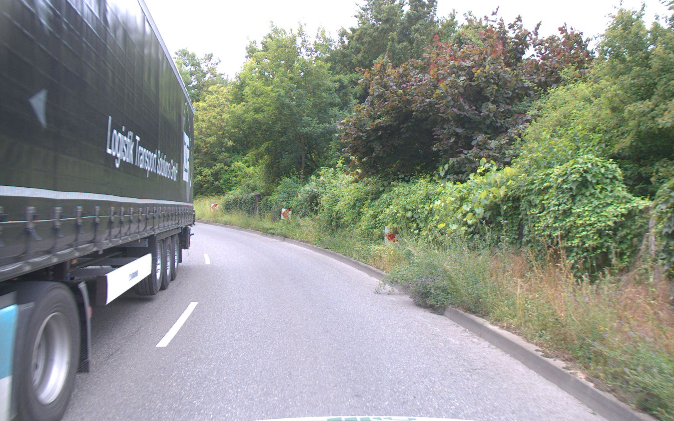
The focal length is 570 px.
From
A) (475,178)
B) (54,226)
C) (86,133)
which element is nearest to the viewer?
(54,226)

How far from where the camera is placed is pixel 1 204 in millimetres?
2883

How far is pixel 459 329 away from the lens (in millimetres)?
7432

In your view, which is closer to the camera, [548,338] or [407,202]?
[548,338]

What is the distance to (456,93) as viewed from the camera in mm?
12798

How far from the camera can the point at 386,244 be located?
12782 millimetres

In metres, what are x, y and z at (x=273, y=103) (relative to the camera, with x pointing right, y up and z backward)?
(-3.36, 4.81, -27.63)

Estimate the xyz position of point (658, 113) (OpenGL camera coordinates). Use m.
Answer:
(4.07, 1.15, -7.31)

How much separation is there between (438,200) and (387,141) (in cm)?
373

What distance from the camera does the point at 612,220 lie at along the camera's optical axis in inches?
270

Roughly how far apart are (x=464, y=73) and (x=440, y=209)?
3999 millimetres

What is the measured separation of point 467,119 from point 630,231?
7068mm

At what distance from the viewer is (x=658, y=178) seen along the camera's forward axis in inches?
302

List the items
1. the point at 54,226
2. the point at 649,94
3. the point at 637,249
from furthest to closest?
the point at 649,94 → the point at 637,249 → the point at 54,226

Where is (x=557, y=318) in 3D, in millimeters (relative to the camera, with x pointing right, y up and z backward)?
(2231, -1096, -5872)

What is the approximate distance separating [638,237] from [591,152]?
5.21ft

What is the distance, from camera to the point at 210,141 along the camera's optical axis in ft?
157

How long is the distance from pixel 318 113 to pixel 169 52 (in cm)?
2337

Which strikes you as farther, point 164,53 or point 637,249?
point 164,53

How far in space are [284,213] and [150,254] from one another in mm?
18041

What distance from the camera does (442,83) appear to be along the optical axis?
518 inches

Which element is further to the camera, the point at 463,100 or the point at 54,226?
the point at 463,100

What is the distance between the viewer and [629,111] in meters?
7.64
